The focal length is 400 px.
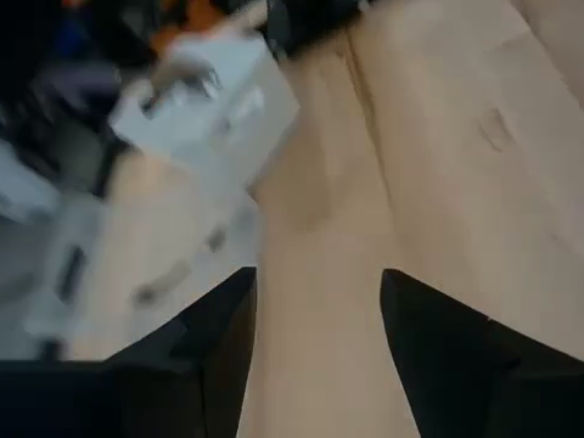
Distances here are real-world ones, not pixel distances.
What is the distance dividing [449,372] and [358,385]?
17.8cm

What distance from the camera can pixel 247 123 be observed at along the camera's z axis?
0.34 m

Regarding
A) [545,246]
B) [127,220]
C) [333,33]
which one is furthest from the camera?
[127,220]

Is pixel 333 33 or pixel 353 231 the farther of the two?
pixel 333 33

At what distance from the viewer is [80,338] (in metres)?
0.41

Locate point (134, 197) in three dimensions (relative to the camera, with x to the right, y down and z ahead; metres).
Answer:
(-0.198, -0.027, 0.492)

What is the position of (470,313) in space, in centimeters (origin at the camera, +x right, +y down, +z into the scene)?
(3.5, 1.9, 7.8)

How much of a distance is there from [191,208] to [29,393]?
39.1 centimetres

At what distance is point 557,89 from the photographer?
0.848 feet

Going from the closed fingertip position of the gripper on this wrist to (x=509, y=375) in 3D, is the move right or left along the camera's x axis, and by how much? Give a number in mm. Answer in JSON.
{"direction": "right", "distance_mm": 22}

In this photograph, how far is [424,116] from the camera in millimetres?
308

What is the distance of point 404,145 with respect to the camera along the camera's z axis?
304mm

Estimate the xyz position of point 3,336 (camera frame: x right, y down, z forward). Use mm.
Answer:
(-1682, 684, 2253)

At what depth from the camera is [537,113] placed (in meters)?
0.26

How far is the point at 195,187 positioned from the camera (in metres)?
0.43

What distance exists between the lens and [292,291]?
0.963ft

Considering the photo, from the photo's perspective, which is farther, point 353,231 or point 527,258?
point 353,231

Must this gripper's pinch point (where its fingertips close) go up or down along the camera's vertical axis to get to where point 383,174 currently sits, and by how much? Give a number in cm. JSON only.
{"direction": "up", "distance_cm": 5.4}

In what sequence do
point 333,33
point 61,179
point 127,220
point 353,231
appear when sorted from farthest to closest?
1. point 61,179
2. point 127,220
3. point 333,33
4. point 353,231

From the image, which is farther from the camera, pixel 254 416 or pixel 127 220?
pixel 127 220

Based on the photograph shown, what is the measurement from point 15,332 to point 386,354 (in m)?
2.62

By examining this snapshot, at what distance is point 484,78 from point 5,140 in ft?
11.28

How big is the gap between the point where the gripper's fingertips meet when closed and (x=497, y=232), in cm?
16.8

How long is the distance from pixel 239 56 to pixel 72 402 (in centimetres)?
35.9

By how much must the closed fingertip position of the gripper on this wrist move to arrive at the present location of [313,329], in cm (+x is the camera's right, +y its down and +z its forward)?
(0.5, 5.5, 16.0)

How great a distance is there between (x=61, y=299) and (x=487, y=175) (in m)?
0.35

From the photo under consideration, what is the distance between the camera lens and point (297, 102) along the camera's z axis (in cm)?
38.5
